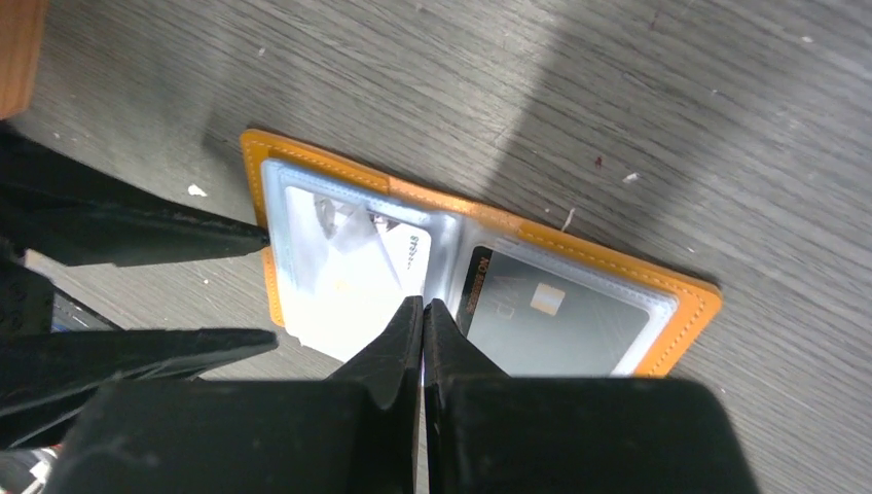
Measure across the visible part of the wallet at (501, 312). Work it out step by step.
Real size ≈ 14.7 cm
Opposite edges: (270, 234), (668, 369)
Size in pixels = √((668 − 270)² + (369 − 234)²) = 420 px
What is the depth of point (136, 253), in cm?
16.2
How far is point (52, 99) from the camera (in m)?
0.192
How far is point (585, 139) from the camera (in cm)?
11.2
